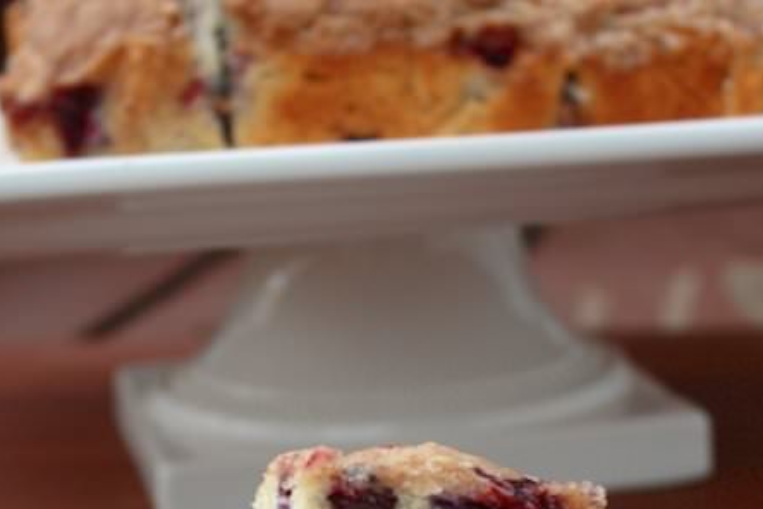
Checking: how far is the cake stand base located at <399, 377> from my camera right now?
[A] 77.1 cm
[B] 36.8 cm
A
